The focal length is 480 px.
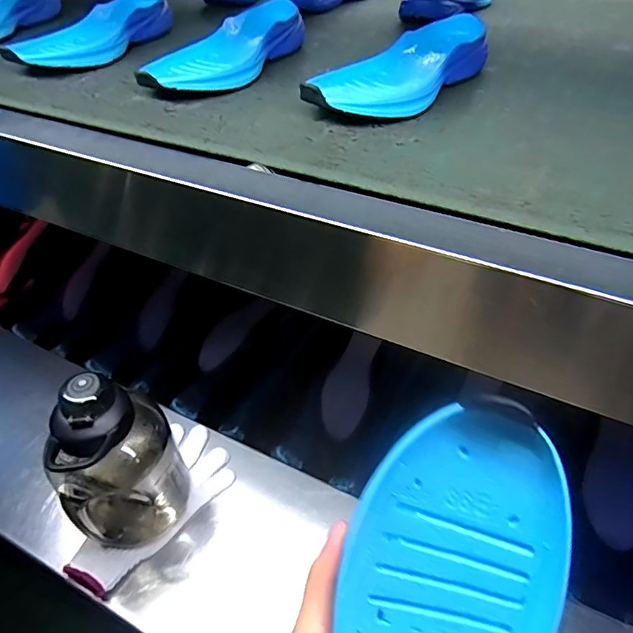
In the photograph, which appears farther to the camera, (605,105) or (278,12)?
(278,12)

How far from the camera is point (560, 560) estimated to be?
0.209m

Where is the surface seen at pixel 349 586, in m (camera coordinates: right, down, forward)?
(0.016, 0.126, 0.226)

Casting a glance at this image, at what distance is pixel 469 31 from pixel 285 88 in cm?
20.9

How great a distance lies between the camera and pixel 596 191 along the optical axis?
0.349 metres

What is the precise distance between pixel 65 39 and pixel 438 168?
1.663ft

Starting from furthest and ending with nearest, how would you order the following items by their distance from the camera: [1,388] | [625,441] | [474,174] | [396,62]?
[1,388] → [625,441] → [396,62] → [474,174]

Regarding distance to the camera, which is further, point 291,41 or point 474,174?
point 291,41

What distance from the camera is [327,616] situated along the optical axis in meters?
0.225

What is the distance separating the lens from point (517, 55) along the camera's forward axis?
571mm

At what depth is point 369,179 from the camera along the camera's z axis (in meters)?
0.378

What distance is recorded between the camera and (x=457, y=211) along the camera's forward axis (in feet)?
1.132

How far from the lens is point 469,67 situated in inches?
20.31

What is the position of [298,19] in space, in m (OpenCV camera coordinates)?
(-0.022, -0.370, 0.599)

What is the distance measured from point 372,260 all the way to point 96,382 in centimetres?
45.4

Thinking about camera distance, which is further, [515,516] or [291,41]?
[291,41]

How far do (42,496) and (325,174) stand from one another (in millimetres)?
549

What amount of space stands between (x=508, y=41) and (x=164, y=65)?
1.397 ft

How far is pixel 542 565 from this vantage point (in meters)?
0.212

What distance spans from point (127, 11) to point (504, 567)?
2.460 ft

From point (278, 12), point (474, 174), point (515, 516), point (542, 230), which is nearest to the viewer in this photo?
point (515, 516)

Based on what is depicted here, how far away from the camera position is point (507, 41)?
0.612 m

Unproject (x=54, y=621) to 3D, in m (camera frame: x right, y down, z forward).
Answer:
(-0.685, 0.800, 1.284)
